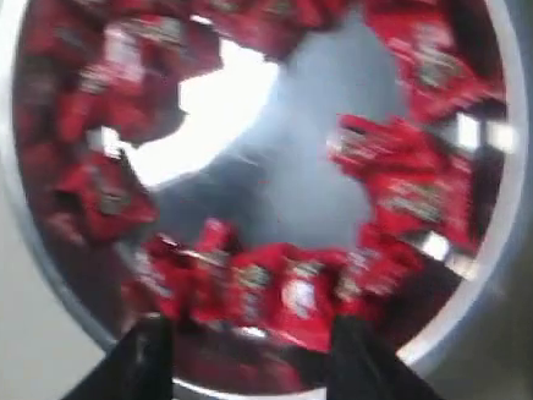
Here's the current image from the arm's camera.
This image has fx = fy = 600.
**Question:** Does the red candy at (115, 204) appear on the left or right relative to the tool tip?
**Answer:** Left.

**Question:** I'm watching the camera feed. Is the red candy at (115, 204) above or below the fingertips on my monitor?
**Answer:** Above.

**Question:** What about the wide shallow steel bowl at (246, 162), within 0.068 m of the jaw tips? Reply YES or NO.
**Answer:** NO.

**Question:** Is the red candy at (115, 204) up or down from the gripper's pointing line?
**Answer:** Down.

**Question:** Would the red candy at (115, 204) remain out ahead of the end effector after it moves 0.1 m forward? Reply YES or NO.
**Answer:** YES.

